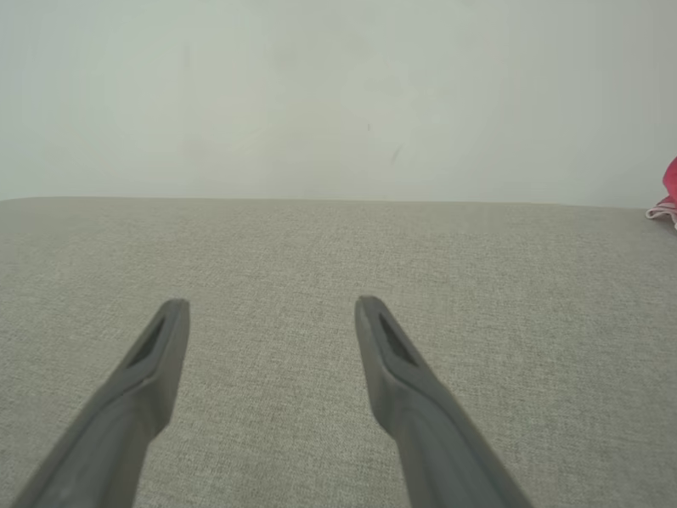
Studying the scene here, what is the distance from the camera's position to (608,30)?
45.1 centimetres

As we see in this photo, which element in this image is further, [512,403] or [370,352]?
[512,403]

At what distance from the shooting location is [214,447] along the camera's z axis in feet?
0.55

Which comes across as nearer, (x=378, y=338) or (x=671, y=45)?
(x=378, y=338)

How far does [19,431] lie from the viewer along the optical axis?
0.18 m

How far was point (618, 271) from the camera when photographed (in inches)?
10.72

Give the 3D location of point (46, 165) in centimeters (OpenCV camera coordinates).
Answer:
(-49.8, -15.5, 66.4)

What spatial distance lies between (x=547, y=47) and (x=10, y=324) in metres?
0.55

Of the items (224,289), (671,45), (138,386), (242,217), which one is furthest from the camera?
(671,45)

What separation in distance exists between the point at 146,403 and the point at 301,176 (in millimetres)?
527

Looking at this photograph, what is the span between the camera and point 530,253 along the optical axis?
0.971 feet

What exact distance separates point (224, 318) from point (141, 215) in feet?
0.74

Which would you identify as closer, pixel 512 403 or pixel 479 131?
pixel 512 403

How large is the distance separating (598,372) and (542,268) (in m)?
0.09

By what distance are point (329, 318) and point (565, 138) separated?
0.40 metres

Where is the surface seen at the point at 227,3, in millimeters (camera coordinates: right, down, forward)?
(-134, -299, 508)

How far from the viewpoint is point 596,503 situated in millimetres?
147

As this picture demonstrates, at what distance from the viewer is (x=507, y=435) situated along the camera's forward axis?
6.72 inches

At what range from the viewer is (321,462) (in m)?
0.16

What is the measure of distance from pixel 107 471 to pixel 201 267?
247 mm

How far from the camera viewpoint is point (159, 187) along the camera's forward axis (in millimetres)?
636

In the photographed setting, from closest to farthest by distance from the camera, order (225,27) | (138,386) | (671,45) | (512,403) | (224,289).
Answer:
(138,386) → (512,403) → (224,289) → (671,45) → (225,27)

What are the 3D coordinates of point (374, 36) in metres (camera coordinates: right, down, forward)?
(0.038, -0.243, 0.494)
